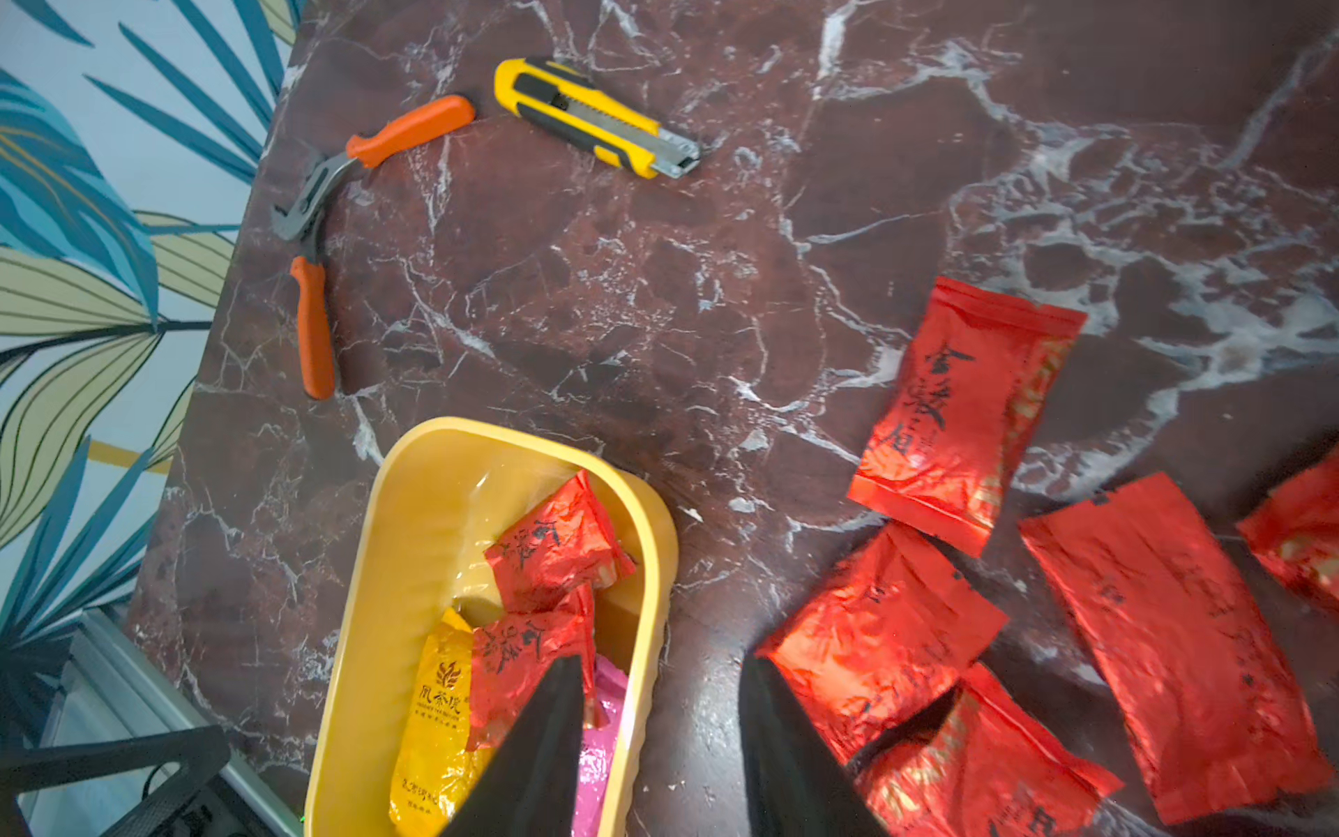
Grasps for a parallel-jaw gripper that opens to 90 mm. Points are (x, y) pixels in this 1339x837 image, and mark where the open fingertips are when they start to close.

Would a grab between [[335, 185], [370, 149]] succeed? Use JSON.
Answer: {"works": false, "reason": "too_narrow"}

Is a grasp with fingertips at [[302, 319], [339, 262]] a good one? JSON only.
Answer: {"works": true}

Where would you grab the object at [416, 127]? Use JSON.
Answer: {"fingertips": [[282, 195], [334, 239]]}

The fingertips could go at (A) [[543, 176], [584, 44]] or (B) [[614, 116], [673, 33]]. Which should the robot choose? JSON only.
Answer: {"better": "A", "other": "finger_hits_object"}

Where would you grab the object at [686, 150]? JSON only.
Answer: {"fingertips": [[570, 167], [621, 85]]}

